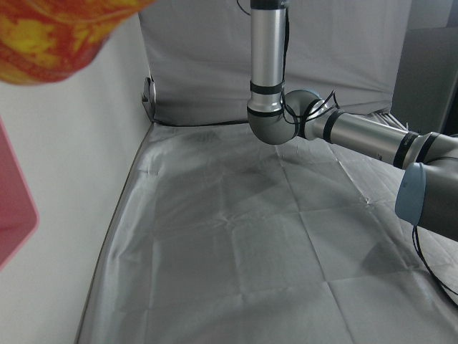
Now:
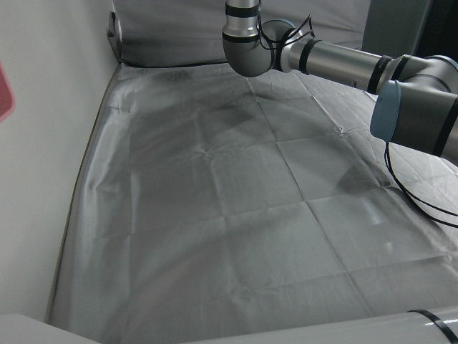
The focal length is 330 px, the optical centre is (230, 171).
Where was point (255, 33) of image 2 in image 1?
[279, 107]
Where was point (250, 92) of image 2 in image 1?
[275, 155]
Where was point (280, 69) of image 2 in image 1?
[304, 137]
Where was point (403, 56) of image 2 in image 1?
[431, 134]
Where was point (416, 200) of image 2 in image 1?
[446, 289]
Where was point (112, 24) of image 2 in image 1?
[147, 89]
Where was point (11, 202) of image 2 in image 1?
[36, 285]
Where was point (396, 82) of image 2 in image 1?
[420, 165]
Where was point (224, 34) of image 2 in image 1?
[249, 108]
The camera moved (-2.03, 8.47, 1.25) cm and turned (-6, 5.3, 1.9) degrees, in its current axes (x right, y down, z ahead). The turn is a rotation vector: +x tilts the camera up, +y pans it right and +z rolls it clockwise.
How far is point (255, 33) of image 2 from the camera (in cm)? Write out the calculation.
Match in image 1: (279, 107)
Lens distortion: small
With the camera's turn undone = (279, 107) rotated by (6, -5.3, -1.9) degrees = (246, 70)
Disparity in y = 70 - 33 = 37 px
Pixels from centre = 70 - 171 = -101 px
Depth = (focal length * move down - pixels from centre * move ahead) / disparity = (330 * 8.47 - (-101) * 1.25) / 37 = (2795.1 - (-126.25)) / 37 = 2921.35 / 37 = 79.0 cm
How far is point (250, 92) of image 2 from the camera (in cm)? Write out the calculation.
Match in image 1: (275, 155)
Lens distortion: small
With the camera's turn undone = (275, 155) rotated by (6, -5.3, -1.9) degrees = (243, 119)
Disparity in y = 119 - 92 = 27 px
Pixels from centre = 119 - 171 = -52 px
Depth = (focal length * move down - pixels from centre * move ahead) / disparity = (330 * 8.47 - (-52) * 1.25) / 27 = (2795.1 - (-65)) / 27 = 2860.1 / 27 = 105.9 cm
